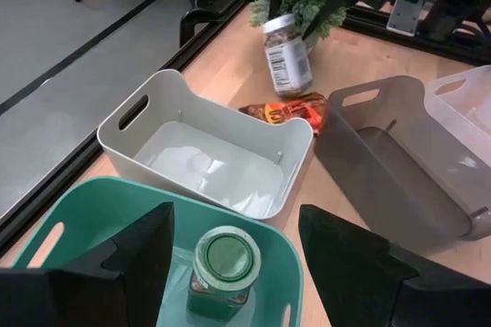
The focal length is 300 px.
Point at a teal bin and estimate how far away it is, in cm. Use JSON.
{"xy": [107, 201], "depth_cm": 27.9}
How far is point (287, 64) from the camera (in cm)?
42.1
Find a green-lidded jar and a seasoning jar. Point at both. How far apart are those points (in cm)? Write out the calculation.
Green-lidded jar: at (227, 253), depth ≈ 19.6 cm
Seasoning jar: at (285, 49), depth ≈ 41.6 cm
Difference across the image ≈ 24.6 cm
Depth difference = 41.6 - 19.6 = 22.0 cm
Distance = sqrt(difference across the image^2 + depth difference^2) = sqrt(24.6^2 + 22.0^2) = 33.0 cm
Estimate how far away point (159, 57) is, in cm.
192.5
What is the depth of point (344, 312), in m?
0.077
